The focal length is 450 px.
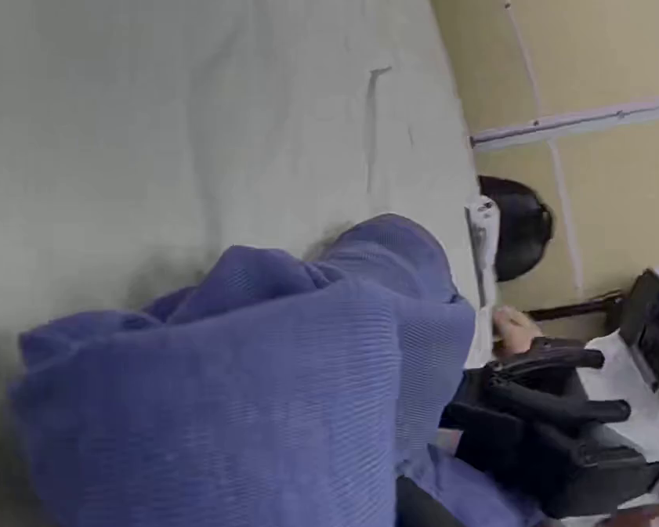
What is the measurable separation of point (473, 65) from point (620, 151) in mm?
570

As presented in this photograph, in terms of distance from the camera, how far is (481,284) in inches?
28.46

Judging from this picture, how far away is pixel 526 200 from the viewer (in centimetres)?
116.0

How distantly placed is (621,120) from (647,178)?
204mm

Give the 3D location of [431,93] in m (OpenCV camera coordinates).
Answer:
(0.143, -0.230, 0.573)

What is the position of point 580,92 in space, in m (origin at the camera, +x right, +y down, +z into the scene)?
(0.844, -0.554, 1.270)

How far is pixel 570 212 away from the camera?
1.30 meters

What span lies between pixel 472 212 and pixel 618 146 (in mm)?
884

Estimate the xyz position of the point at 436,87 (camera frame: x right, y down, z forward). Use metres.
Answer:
(0.174, -0.275, 0.657)

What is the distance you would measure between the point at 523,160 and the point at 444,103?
778mm

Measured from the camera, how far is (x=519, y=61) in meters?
1.33

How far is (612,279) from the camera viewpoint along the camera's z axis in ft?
4.14

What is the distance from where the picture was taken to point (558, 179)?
4.312 feet

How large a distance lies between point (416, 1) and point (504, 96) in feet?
2.66

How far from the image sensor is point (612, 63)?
4.001 feet

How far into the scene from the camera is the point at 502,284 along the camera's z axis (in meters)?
1.40

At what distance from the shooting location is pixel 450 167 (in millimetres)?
611

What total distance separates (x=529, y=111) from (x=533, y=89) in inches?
3.13
